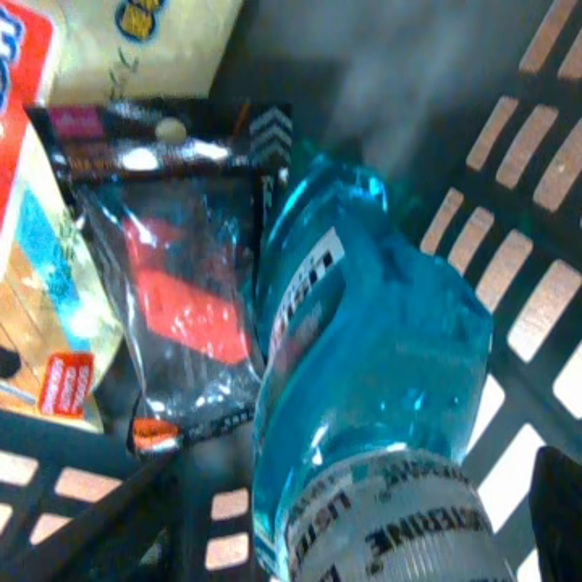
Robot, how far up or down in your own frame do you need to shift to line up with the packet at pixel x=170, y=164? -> 3.4 cm up.
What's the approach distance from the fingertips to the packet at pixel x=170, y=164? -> Roughly 10.4 cm.
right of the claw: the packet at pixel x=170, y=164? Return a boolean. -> False
